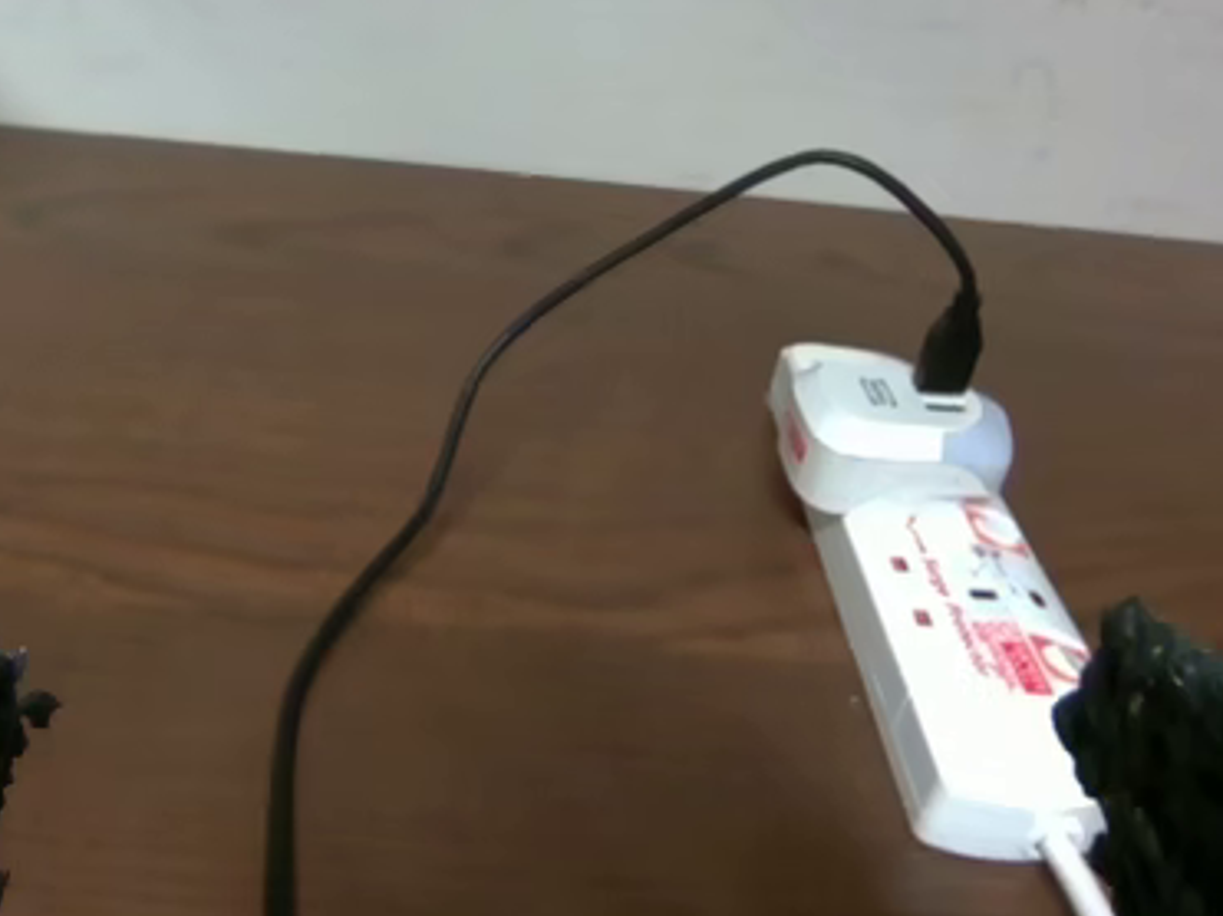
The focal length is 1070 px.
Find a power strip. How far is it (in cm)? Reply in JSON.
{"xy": [894, 456], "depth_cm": 33.2}
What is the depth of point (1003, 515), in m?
0.343
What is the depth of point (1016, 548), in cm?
32.8
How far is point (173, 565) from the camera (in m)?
0.334
